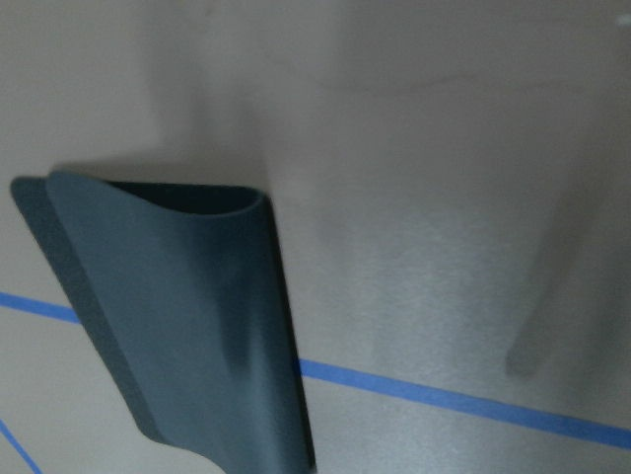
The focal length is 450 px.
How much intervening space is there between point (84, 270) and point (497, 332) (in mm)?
181

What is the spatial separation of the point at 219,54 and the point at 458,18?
68 millimetres

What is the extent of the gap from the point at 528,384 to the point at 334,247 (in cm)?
8.9

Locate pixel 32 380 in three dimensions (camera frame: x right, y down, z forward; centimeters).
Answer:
(-18.6, 9.5, 29.8)

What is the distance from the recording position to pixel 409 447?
0.689 ft

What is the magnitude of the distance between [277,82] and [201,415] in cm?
19.2

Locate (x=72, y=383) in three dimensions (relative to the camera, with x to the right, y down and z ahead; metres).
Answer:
(-0.151, 0.092, 0.281)

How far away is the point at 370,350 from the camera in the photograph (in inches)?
7.27

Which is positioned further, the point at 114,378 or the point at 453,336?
the point at 114,378

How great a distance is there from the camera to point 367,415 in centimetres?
20.7

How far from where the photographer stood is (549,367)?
16.2 cm

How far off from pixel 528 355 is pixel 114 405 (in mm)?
240

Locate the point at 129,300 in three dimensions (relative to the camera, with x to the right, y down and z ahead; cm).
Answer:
(-8.7, 3.1, 21.3)

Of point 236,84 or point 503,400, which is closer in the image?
point 236,84

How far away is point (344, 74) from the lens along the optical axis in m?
0.127

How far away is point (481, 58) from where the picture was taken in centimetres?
11.4

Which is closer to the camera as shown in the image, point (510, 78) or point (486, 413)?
point (510, 78)

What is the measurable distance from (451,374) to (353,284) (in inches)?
2.14

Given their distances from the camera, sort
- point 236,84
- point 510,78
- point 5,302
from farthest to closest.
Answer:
1. point 5,302
2. point 236,84
3. point 510,78

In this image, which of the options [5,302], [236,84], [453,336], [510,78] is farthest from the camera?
[5,302]

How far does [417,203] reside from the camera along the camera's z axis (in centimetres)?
14.3

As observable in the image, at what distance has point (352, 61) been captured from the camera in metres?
0.125

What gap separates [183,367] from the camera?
0.750ft
